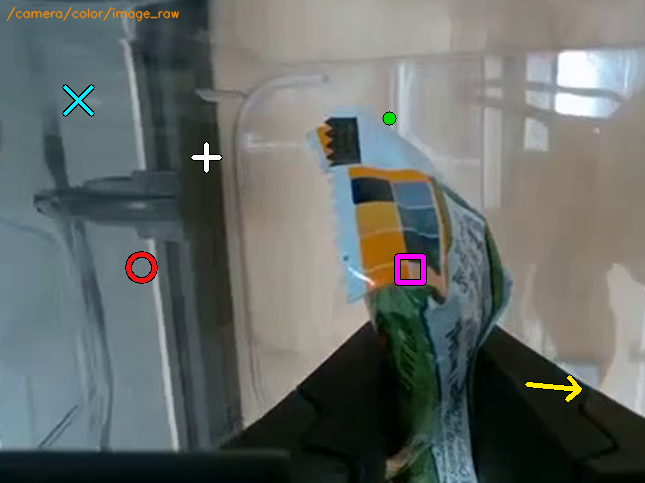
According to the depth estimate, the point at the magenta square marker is 82 millimetres from the camera.
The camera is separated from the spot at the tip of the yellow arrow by 72 millimetres.
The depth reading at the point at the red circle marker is 245 millimetres.
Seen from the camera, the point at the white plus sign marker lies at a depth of 233 millimetres.
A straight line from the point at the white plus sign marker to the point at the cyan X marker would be 62 millimetres long.
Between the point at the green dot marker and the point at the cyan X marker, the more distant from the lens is the point at the cyan X marker.
